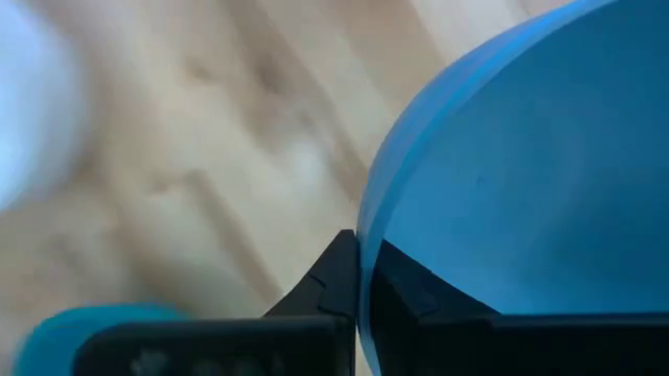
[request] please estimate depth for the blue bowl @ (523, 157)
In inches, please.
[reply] Approx. 4.7 in
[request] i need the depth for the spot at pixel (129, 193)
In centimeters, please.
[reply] Approx. 26.2 cm
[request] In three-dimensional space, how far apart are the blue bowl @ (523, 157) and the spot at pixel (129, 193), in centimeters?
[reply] Approx. 26.5 cm
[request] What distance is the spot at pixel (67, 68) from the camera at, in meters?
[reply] Approx. 0.254 m
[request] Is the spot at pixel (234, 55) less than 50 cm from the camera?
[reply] Yes
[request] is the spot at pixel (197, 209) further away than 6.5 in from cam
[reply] Yes
